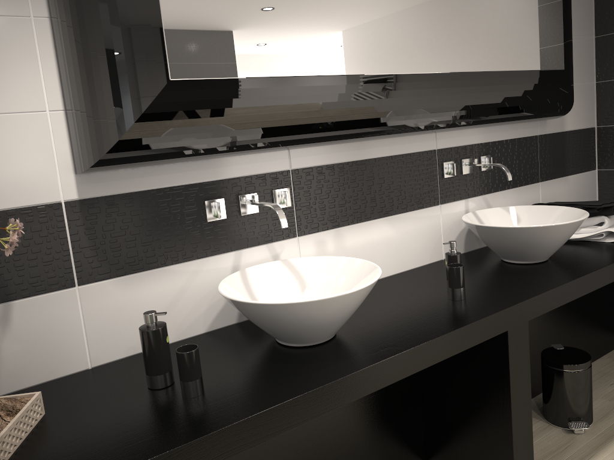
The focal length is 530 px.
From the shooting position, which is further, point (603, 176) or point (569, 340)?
point (603, 176)

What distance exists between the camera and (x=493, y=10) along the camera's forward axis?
2387 mm

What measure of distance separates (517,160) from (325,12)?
163 cm

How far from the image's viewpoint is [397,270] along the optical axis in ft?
8.26

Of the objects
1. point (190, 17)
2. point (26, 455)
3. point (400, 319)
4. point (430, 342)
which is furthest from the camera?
point (400, 319)

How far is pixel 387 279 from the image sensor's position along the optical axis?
2.44 m

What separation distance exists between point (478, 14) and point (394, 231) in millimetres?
1029

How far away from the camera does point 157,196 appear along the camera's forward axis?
184 centimetres

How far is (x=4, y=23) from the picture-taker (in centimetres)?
156

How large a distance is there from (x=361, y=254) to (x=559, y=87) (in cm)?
139

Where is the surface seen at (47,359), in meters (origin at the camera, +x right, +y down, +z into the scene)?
(-0.82, 0.46, 1.68)

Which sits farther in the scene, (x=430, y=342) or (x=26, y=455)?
(x=430, y=342)

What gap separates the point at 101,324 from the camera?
1.76 metres

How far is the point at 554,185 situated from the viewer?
10.5ft

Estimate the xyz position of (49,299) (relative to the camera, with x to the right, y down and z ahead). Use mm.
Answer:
(-810, 275, 1672)

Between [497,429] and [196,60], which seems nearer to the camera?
[196,60]

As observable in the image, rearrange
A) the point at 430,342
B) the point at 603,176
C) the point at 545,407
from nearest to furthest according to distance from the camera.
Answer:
the point at 430,342 < the point at 545,407 < the point at 603,176

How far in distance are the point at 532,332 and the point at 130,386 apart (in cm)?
215

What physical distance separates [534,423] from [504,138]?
1.48m

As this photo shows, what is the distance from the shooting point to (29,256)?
5.35 feet

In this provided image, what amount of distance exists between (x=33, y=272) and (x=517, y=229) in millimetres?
1869

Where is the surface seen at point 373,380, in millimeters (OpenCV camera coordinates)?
(198, 498, 1577)

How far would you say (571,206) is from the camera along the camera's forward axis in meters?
2.79
